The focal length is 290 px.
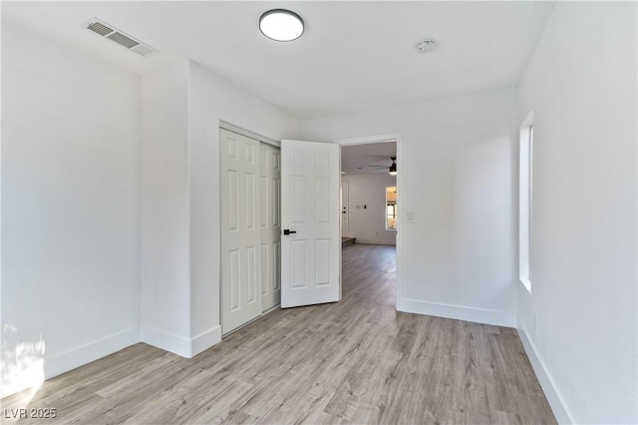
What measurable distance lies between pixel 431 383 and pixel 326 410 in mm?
796

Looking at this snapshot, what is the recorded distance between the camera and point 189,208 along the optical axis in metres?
2.43

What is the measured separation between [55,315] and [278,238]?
217 cm

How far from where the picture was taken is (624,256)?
1.06 m

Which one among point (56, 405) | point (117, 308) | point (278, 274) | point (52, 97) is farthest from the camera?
point (278, 274)

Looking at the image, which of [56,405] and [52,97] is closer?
[56,405]

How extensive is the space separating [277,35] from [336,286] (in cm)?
295

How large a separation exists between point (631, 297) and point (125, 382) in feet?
9.38

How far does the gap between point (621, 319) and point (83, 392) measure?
2972mm

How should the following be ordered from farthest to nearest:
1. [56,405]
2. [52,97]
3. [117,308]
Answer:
[117,308], [52,97], [56,405]

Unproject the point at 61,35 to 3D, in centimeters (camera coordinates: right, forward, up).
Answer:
(-187, 209, 128)

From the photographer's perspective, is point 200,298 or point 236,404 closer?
point 236,404

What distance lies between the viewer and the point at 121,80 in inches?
102

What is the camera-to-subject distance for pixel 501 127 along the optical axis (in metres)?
3.04

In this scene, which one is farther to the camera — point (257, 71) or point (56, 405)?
point (257, 71)

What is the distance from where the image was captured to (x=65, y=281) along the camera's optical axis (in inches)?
87.4

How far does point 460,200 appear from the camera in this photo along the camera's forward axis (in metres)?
3.21

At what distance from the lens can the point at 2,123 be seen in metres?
1.89

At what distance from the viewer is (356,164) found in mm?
8008

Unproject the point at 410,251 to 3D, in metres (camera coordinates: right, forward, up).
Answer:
(1.09, 3.46, -0.47)

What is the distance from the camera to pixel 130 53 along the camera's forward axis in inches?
92.4

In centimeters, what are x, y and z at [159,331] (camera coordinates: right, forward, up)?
(-143, 259, -107)

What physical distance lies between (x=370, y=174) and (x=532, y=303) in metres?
7.96
